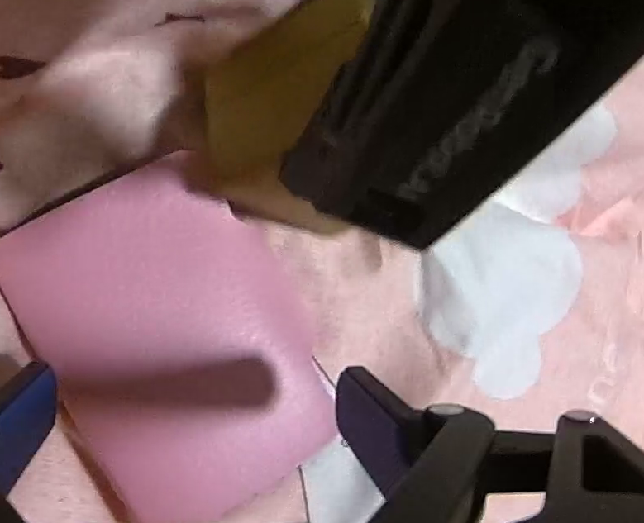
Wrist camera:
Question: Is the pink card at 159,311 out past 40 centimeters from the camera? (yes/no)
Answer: No

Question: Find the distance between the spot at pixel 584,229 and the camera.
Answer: Around 30.9 centimeters

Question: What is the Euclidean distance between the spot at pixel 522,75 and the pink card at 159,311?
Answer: Around 12.9 centimeters

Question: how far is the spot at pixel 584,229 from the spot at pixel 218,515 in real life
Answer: Around 23.4 centimeters

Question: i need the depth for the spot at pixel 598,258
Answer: Around 29.5 centimeters

